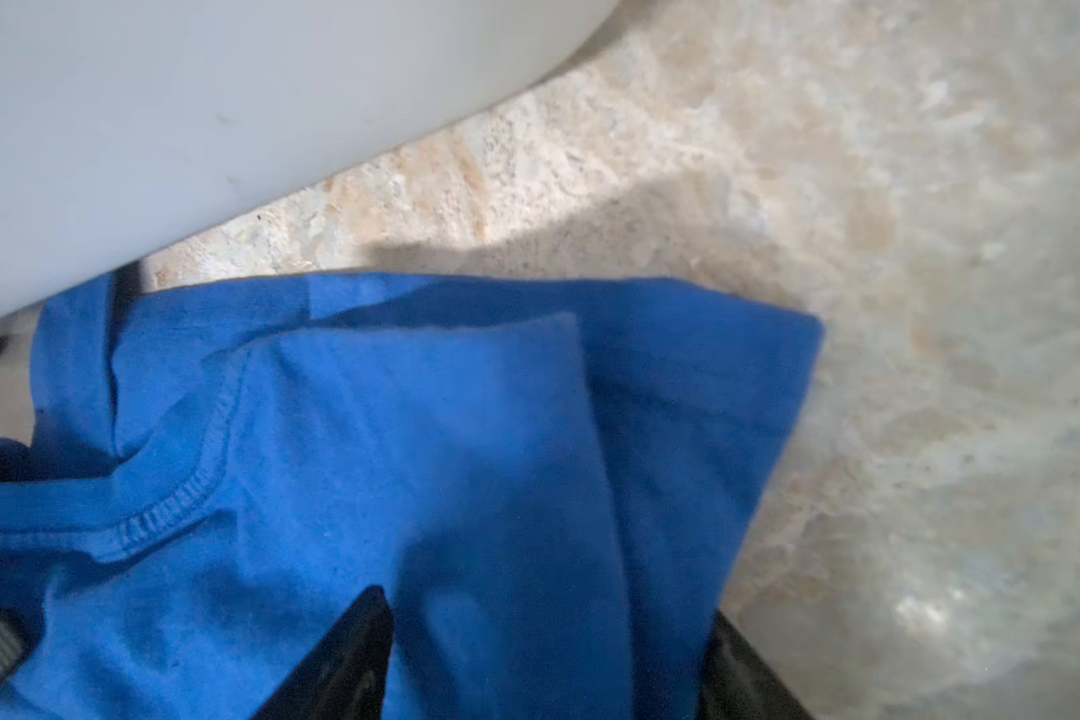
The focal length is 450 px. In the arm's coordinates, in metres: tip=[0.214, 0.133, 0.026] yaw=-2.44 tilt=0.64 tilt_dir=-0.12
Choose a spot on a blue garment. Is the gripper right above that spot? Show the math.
Blue garment: at (223, 437)
Going straight down, the gripper lands at: (548, 572)
Offset right in the image ≈ -0.098 m
Offset up in the image ≈ 0.027 m
Image right, in the arm's axes = (cos(yaw), sin(yaw)) = (cos(-2.44), sin(-2.44)) = (-0.764, -0.645)
Image up, in the arm's axes = (-sin(yaw), cos(yaw)) = (0.645, -0.764)
Move = offset right × image right + offset up × image up = -0.098 × (-0.764, -0.645) + 0.027 × (0.645, -0.764) = (0.092, 0.043) m
New position = tip + move = (0.214, 0.133) + (0.092, 0.043) = (0.306, 0.176) m
Length of the move = √(0.092² + 0.043²) = 0.102 m
Lined up (within 0.02 m)? 0.102 ≥ 0.02, so no
